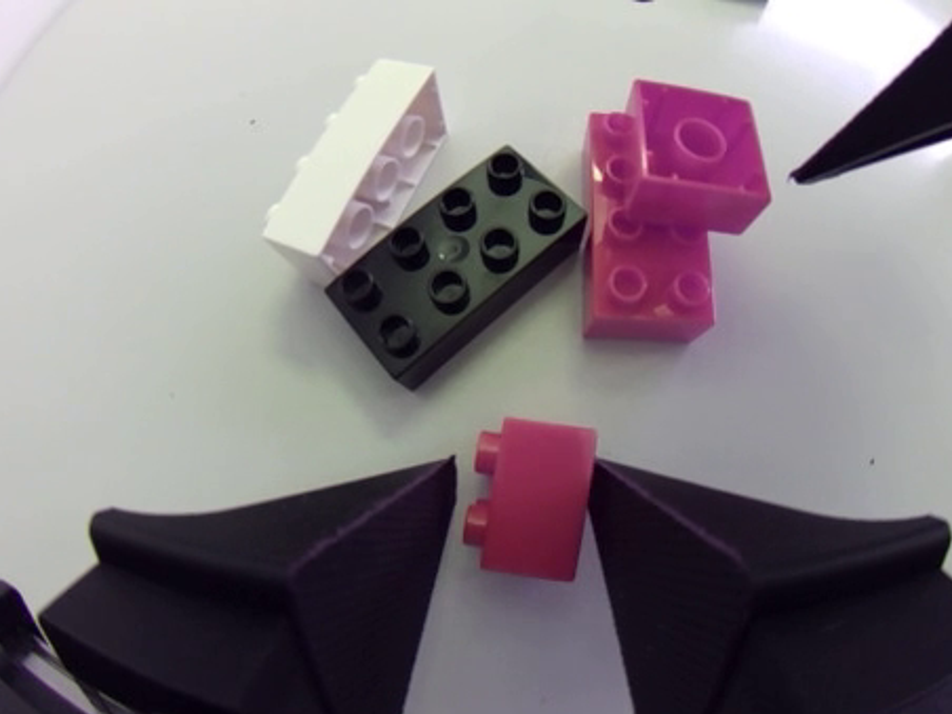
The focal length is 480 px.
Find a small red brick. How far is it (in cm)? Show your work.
Position in the image: (540, 506)
Edge pixels: (487, 492), (585, 507)
Size in the image = sqrt((585 - 487)**2 + (507 - 492)**2) = 99 px
Real size ~ 1.9 cm
Distance from the camera = focal length * real size / size in the image = 480 * 1.9 / 99 = 9.2 cm
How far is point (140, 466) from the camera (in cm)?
12.0
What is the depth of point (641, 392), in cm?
12.6
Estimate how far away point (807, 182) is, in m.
0.092
